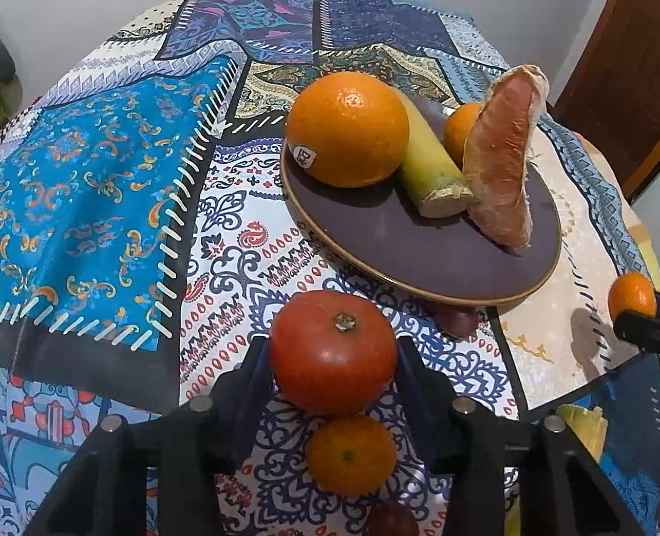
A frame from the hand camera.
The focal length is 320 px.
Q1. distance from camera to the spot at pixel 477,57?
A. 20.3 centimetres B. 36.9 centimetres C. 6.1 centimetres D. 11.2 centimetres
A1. B

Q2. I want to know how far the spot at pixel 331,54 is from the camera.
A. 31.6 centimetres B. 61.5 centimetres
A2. A

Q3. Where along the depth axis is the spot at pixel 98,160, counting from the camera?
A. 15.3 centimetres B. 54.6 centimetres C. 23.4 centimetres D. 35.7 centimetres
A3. A

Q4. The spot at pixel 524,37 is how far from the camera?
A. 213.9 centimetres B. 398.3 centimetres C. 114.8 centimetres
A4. C

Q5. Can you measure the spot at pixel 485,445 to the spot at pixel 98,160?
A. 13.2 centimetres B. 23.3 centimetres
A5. B

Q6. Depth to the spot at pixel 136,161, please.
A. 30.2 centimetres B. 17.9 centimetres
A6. B

